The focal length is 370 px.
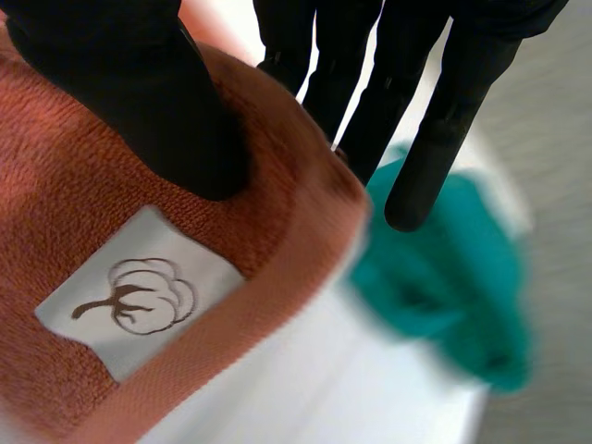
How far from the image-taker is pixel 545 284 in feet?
2.06

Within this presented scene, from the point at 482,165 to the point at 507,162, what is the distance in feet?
0.15

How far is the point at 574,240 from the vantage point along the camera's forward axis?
22.51 inches

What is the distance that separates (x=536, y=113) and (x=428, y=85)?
6.33 inches

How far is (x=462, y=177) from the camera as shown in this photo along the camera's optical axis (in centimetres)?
34.6

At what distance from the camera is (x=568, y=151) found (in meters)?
0.53

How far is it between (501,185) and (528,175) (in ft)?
0.13

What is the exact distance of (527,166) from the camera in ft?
1.86

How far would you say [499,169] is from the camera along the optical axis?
595 millimetres

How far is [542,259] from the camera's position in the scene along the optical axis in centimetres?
61.4

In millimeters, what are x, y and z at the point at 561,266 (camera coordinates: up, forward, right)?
(-80, 601, 446)

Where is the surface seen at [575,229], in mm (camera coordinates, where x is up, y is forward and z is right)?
(-17, 564, 443)

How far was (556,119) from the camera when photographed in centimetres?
51.9
